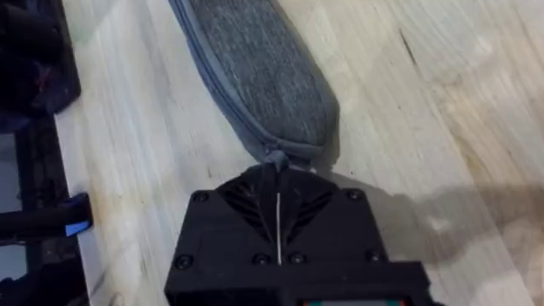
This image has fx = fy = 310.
Relative to the camera, point (480, 46) sits at a depth of 21.1 centimeters.
From the viewpoint of this photo, point (105, 37) is 40.9 centimeters away.
Point (424, 11) is at a depth of 22.8 centimeters.
Point (464, 156) is at a depth of 21.4 centimeters.
